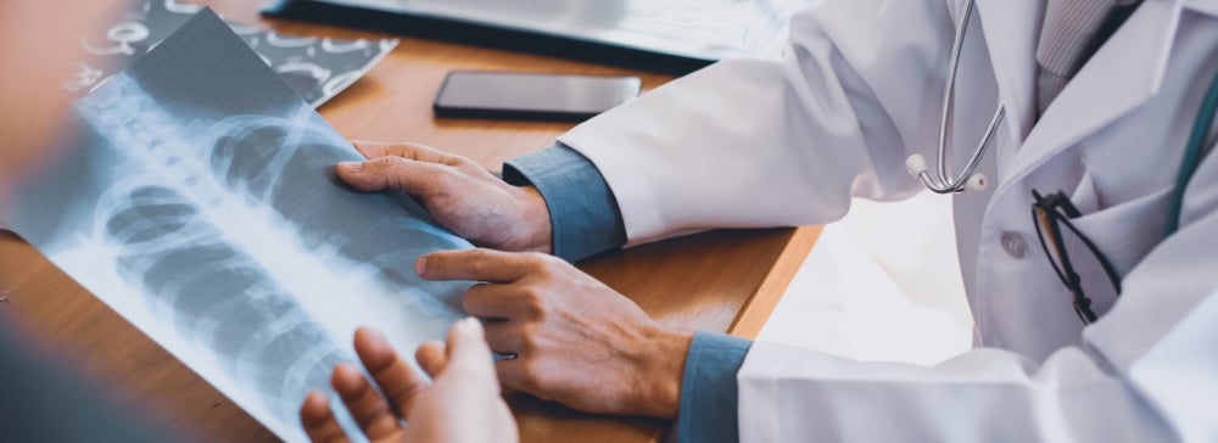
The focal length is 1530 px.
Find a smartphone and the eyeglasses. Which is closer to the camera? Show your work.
Smartphone: at (530, 95), depth ≈ 115.1 cm
Eyeglasses: at (1062, 246), depth ≈ 90.4 cm
Comparison: 90.4 < 115.1
Answer: eyeglasses
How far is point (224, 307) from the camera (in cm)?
83.9
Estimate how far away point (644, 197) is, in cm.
101.4
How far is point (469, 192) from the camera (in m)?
0.955
